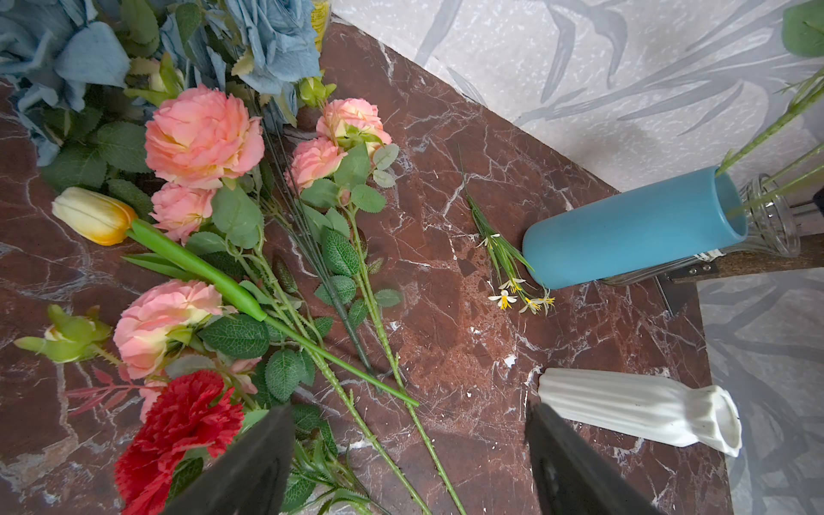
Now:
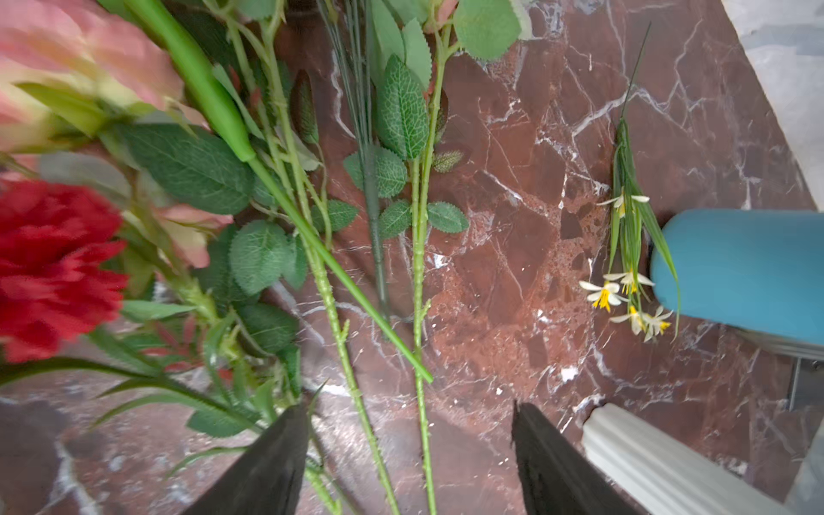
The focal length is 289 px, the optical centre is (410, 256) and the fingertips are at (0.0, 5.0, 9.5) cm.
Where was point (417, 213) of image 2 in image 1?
[369, 303]
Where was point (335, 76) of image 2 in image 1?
[294, 248]
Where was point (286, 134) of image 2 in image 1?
[281, 295]
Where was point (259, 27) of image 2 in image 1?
[253, 249]
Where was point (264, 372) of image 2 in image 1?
[310, 446]
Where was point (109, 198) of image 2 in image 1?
[212, 371]
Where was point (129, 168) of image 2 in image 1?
[210, 352]
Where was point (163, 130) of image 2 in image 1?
[217, 324]
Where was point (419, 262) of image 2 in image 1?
[382, 332]
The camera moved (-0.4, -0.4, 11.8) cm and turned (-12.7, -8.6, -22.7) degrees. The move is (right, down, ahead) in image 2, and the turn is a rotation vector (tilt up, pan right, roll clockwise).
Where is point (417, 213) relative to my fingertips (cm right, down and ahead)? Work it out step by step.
Same point in image 1: (369, 303)
Lens distortion: small, but non-square pixels can throw off triangulation
Depth ≈ 19.5 cm
Right of the camera ≈ 0.5 cm
Down from the camera ≈ -2.7 cm
From the fingertips = (right, down, depth) - fingertips = (0.5, -2.7, 19.5) - (0.0, 5.0, 9.5) = (0.5, -7.7, 10.0) cm
Would the fingertips close on that exact spot? no
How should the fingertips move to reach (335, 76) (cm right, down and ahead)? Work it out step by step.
Same point in image 1: (294, 248)
Lens distortion: small, but non-square pixels can throw off triangulation
Depth ≈ 17.9 cm
Right of the camera ≈ -4.6 cm
Down from the camera ≈ -10.5 cm
From the fingertips = (right, down, depth) - fingertips = (-4.6, -10.5, 17.9) - (0.0, 5.0, 9.5) = (-4.6, -15.5, 8.4) cm
Would the fingertips close on that exact spot? no
